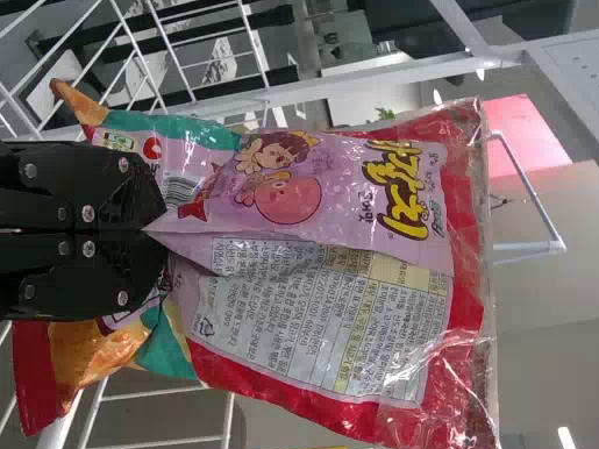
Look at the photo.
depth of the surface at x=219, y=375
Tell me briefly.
17.8 cm.

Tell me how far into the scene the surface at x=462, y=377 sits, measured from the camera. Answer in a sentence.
I'd say 17.1 cm.

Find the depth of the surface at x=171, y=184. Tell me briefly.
About 20.4 cm from the camera.

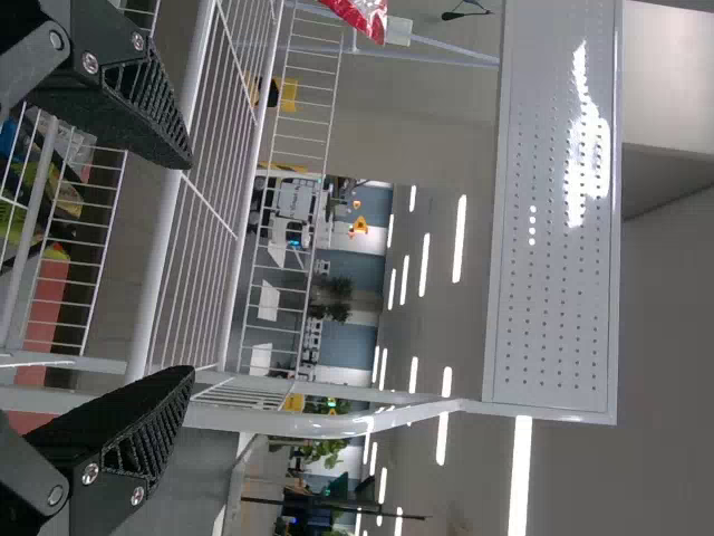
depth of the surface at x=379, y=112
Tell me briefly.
173.4 cm.

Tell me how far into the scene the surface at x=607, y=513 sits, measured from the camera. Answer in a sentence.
I'd say 242.3 cm.

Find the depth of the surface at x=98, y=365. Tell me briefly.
About 53.4 cm from the camera.

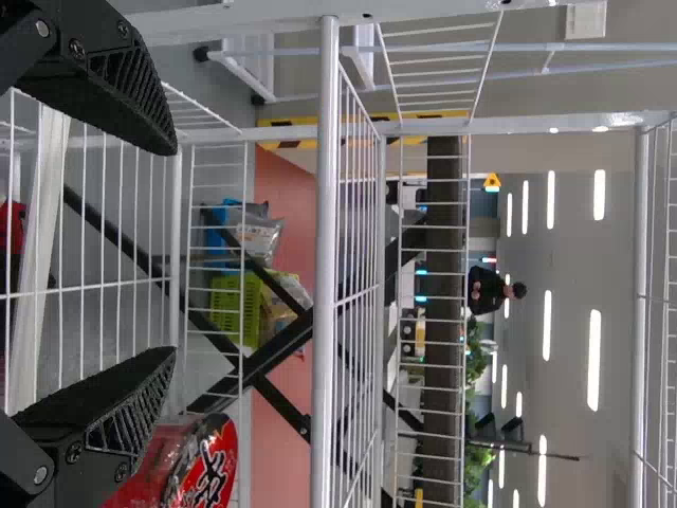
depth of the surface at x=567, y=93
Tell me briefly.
134.5 cm.

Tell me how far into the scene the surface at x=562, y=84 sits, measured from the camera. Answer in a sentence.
I'd say 134.9 cm.

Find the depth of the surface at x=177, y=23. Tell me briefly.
About 26.1 cm from the camera.

